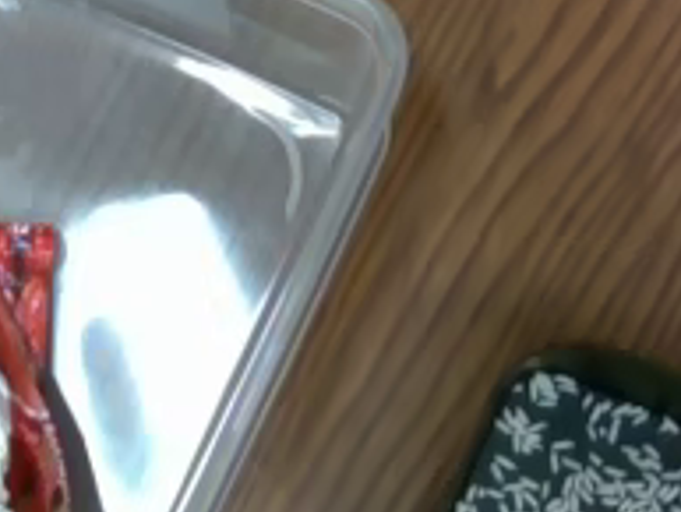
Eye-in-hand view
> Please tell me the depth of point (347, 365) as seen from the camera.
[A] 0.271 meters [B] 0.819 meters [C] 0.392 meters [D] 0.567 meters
[C]
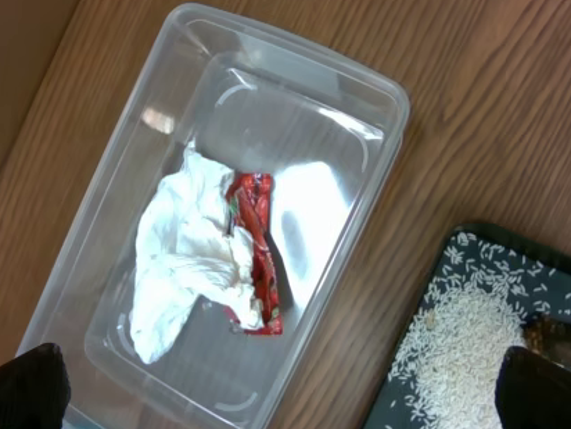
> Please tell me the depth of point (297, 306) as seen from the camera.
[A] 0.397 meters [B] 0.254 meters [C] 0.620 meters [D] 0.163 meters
[A]
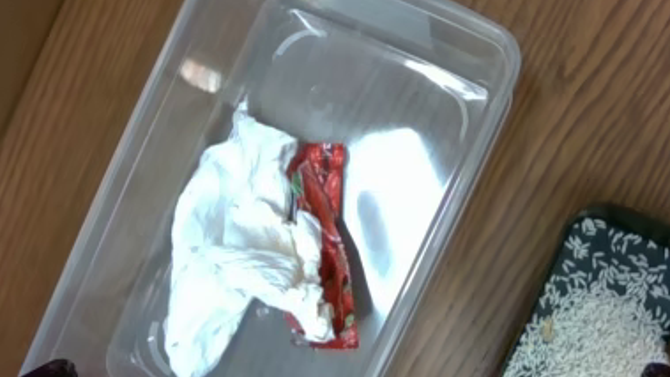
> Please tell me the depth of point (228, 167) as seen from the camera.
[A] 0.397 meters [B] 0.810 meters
[A]
